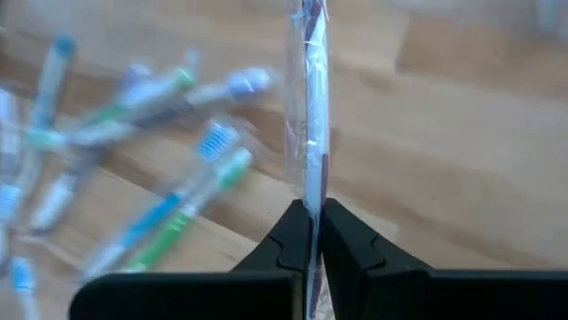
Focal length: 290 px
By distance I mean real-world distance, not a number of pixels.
| straight-line distance pixel 65,264 to pixel 490,59 | 34.7 cm |
| pixel 139,54 farther than pixel 490,59 by | 9.9 cm |
| depth of pixel 66,106 | 27.4 cm |
| pixel 75,274 distance from viewpoint | 23.9 cm |
| real distance pixel 139,54 to pixel 485,121 | 26.4 cm |
| depth reading for pixel 485,121 | 14.8 cm |
| further back: pixel 65,264 or pixel 486,183 | pixel 65,264 |
| d(pixel 486,183, pixel 75,274) | 30.8 cm |
